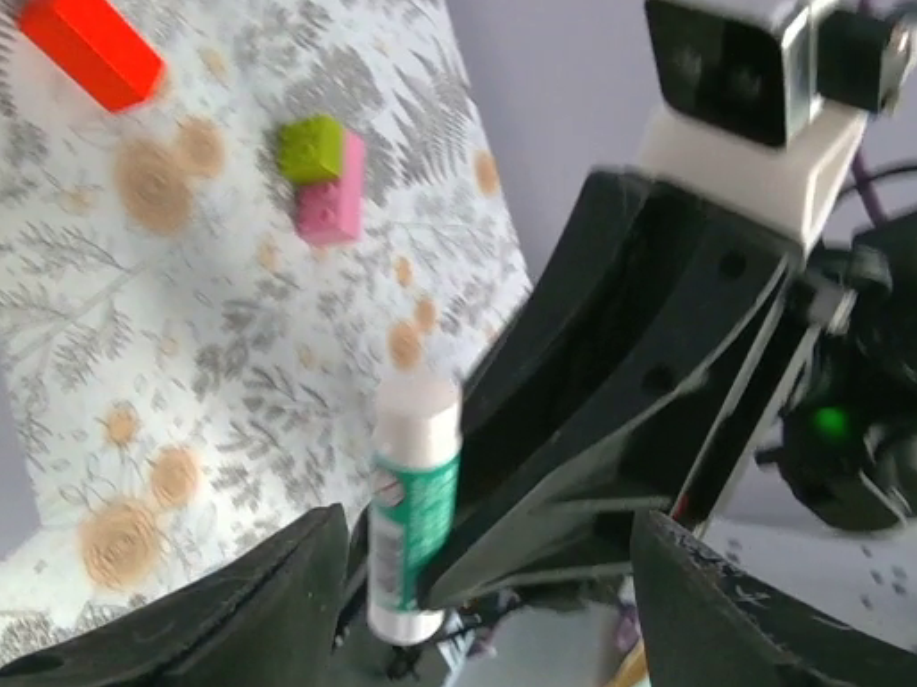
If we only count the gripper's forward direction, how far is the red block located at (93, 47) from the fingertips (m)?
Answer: 0.247
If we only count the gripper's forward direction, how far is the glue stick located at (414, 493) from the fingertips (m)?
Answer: 0.017
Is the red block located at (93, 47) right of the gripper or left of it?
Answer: left
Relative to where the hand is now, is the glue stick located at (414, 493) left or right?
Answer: left
